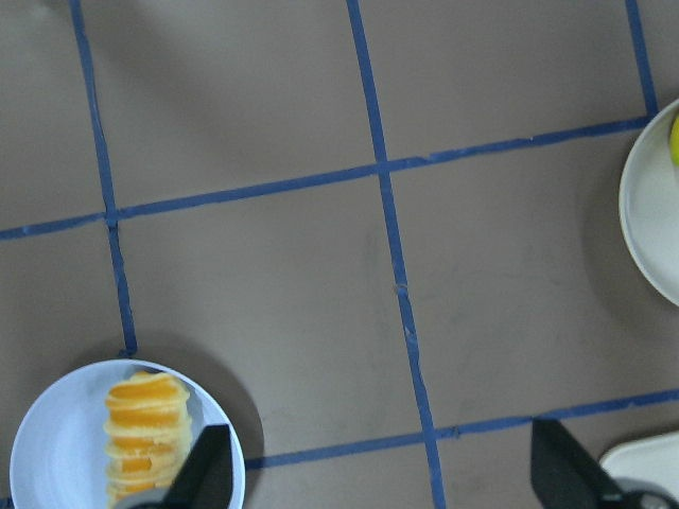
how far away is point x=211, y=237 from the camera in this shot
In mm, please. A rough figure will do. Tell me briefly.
Point x=211, y=237 sits about 436 millimeters away.
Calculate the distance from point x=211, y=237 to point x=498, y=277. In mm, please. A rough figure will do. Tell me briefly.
~253 millimeters
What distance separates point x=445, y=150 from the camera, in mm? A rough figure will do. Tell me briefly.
Its depth is about 430 millimeters.
